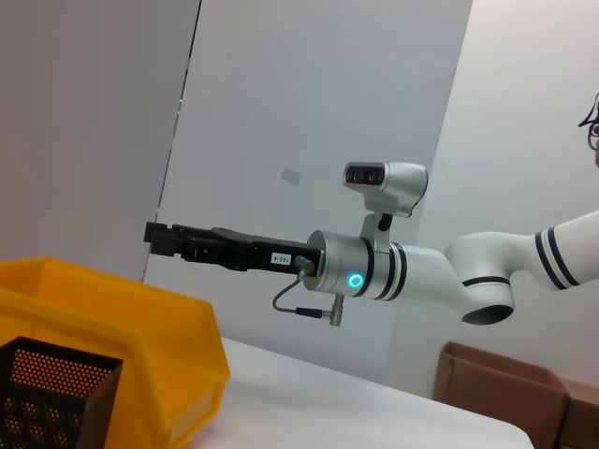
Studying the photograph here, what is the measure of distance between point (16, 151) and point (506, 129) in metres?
2.512

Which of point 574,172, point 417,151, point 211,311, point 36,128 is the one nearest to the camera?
point 211,311

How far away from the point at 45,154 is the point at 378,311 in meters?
0.516

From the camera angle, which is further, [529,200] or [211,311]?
[529,200]

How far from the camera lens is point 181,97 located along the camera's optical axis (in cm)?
91.9

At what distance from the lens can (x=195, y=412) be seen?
481 millimetres

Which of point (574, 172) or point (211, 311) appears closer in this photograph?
point (211, 311)

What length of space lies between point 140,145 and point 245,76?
0.201m

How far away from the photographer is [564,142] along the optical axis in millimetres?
2655

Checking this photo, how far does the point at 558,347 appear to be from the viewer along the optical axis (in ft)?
9.675

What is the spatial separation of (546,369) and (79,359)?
299.4 centimetres

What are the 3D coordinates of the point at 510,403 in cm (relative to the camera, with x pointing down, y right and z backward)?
(81.9, 100.5, -266.5)

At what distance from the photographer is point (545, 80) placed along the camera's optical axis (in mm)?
2658

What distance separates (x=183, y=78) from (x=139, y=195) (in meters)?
0.204

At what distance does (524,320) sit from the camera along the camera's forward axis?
2.976 meters

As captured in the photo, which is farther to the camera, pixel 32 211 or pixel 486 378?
pixel 486 378

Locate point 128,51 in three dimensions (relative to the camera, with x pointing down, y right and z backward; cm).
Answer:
(-22.8, -21.3, -74.5)

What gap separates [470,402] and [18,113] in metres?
2.573

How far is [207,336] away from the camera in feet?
1.784

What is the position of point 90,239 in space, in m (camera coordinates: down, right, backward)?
(0.017, -0.270, -0.762)

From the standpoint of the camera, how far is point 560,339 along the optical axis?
2947mm

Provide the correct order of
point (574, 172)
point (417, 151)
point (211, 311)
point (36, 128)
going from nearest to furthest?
point (211, 311) → point (36, 128) → point (417, 151) → point (574, 172)

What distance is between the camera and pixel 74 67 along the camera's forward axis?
25.51 inches
